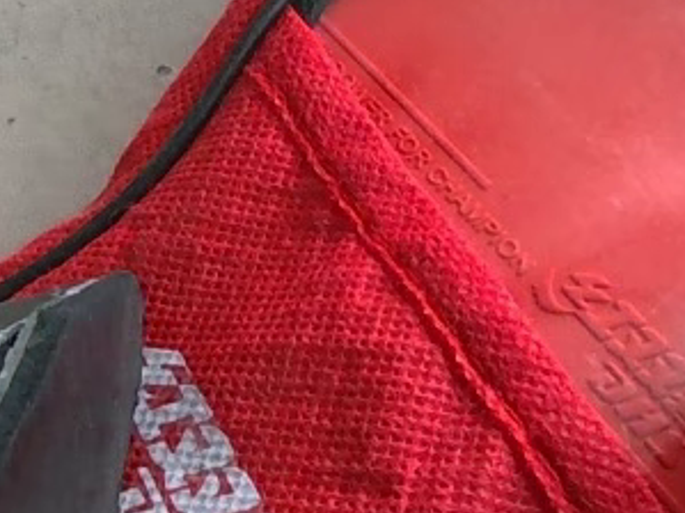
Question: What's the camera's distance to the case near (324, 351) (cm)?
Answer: Approximately 9.7 cm.

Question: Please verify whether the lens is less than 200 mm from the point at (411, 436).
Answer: yes

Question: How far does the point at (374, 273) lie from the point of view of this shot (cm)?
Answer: 10.0 cm.

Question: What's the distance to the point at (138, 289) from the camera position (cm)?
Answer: The point at (138, 289) sits about 10.1 cm away.

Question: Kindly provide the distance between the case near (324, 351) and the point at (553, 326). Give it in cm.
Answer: Looks like 2.5 cm.

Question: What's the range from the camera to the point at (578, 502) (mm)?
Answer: 87 mm.

